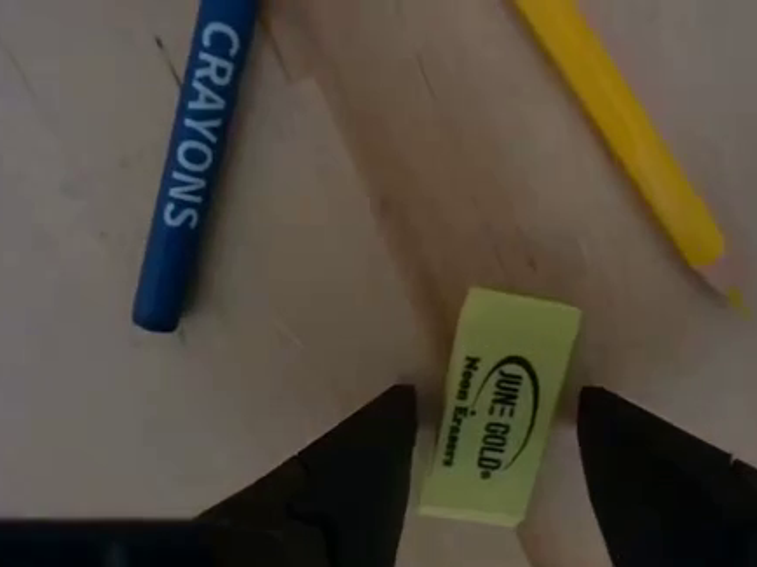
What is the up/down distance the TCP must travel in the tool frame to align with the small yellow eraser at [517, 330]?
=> 2.0 cm up.
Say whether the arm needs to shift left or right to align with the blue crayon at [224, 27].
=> Left.
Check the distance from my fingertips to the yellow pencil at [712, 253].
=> Roughly 4.8 cm.
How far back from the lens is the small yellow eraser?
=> Roughly 9.7 cm.
